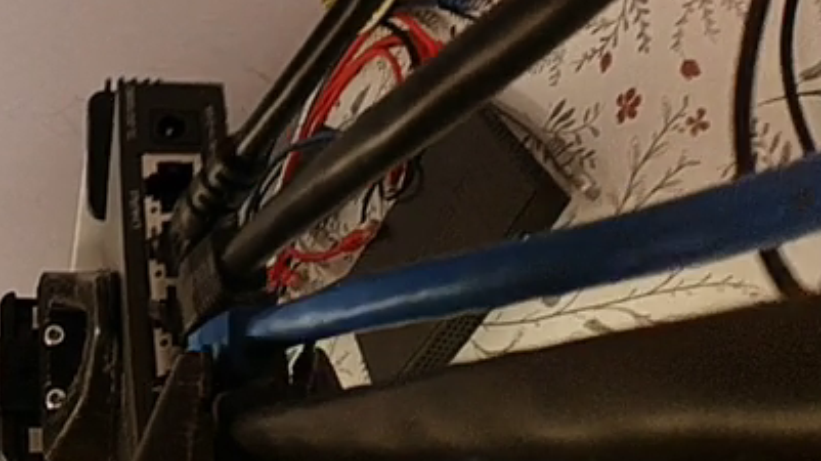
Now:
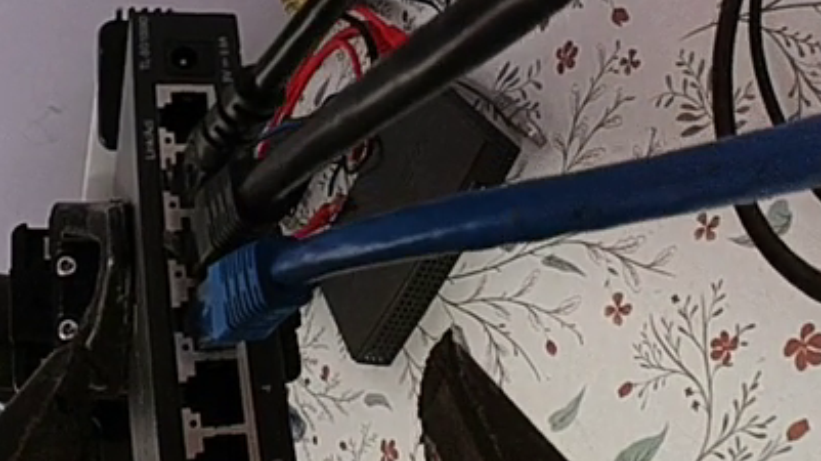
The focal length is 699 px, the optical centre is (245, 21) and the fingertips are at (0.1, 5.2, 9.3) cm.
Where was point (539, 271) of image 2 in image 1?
[580, 333]
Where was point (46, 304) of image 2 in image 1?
[33, 372]
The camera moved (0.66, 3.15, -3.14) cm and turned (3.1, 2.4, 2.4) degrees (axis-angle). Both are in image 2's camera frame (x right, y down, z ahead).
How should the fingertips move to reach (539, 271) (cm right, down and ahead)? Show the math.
Same point in image 1: (580, 333)
Lens distortion: too large to triangulate
Depth by eye ≈ 30.7 cm
Right of the camera ≈ 14.4 cm
Down from the camera ≈ 12.3 cm
From the fingertips = (right, down, depth) - fingertips = (14.4, 12.3, 30.7) - (0.1, 5.2, 9.3) = (14.3, 7.1, 21.4) cm
Between the fingers? no
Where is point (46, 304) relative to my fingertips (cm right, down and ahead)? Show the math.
Same point in image 1: (33, 372)
Lens distortion: too large to triangulate
Depth by eye ≈ 22.2 cm
Right of the camera ≈ -6.9 cm
Down from the camera ≈ 9.8 cm
From the fingertips = (right, down, depth) - fingertips = (-6.9, 9.8, 22.2) - (0.1, 5.2, 9.3) = (-7.0, 4.6, 12.9) cm
Between the fingers? no
